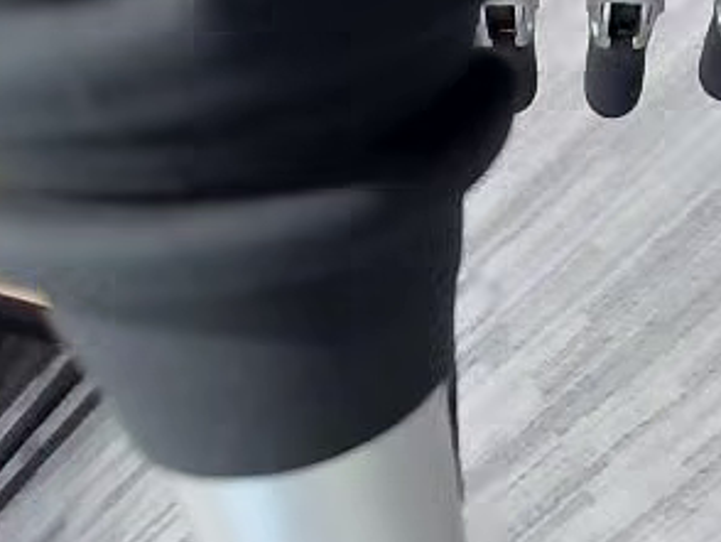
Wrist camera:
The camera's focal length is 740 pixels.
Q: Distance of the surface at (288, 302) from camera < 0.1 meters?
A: yes
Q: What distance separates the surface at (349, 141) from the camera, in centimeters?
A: Roughly 6.0 centimeters from the viewpoint.
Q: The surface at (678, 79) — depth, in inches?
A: I'd say 27.8 inches.
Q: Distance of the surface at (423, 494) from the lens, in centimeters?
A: Its depth is about 8.5 centimeters.
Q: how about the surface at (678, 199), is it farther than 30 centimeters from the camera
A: yes
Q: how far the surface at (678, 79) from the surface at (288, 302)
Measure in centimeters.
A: Approximately 74.9 centimeters.
